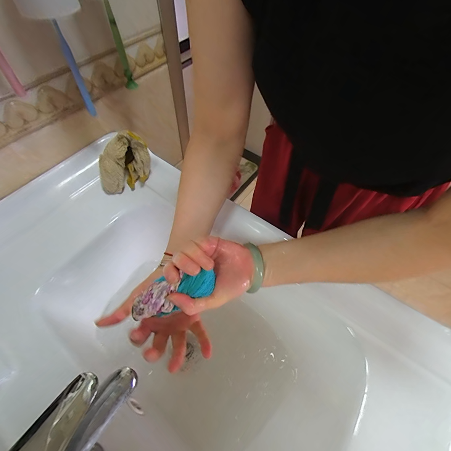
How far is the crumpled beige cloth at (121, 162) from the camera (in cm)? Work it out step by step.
Edges: (121, 131), (121, 193)
Real size ≈ 12.2 cm
Size in the image = 193 - 131 = 62 px
Focal length ≈ 240 px
Distance = focal length × real size / size in the image = 240 × 12.2 / 62 = 47.2 cm
